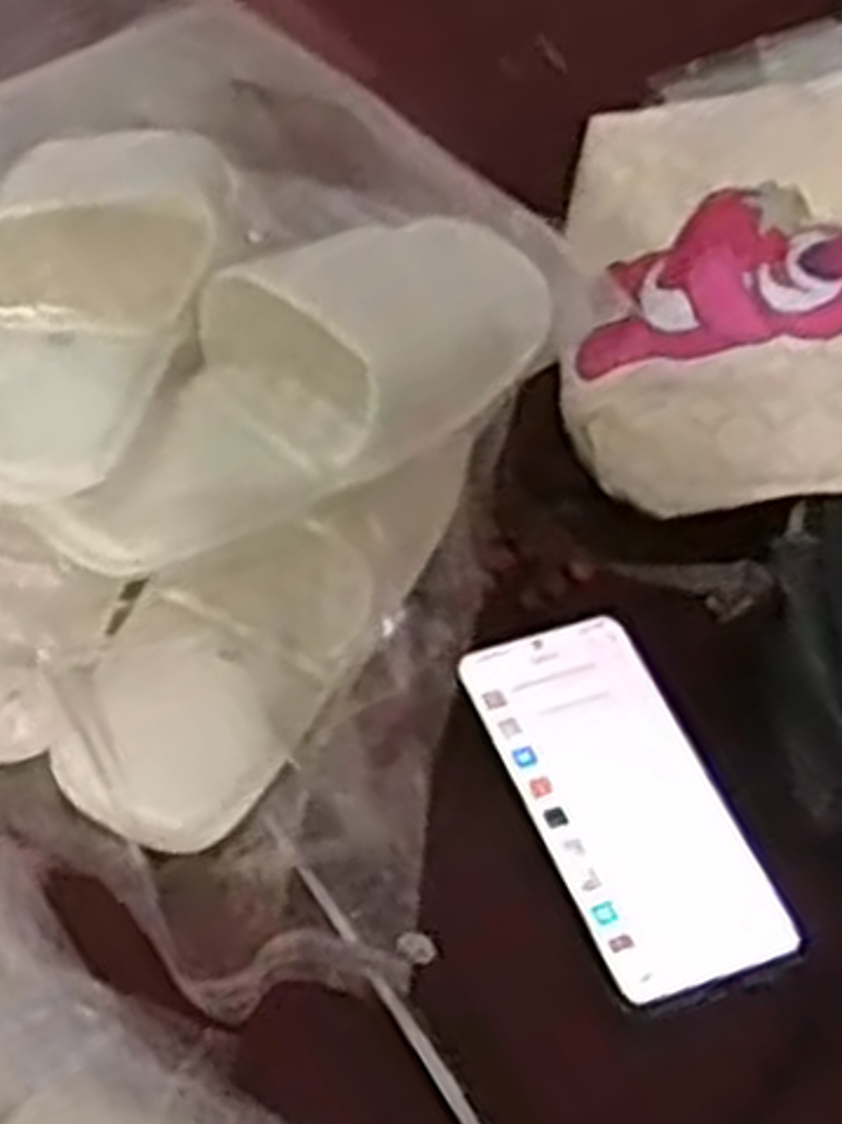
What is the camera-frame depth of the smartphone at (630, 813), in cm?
61.7
